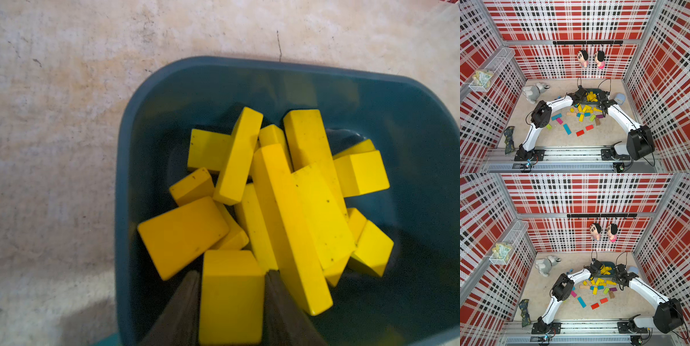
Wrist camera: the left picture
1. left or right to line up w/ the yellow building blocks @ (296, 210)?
right
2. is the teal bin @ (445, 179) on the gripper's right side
yes
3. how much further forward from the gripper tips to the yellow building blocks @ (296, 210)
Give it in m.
0.028 m
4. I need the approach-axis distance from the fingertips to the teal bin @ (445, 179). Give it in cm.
7.8 cm
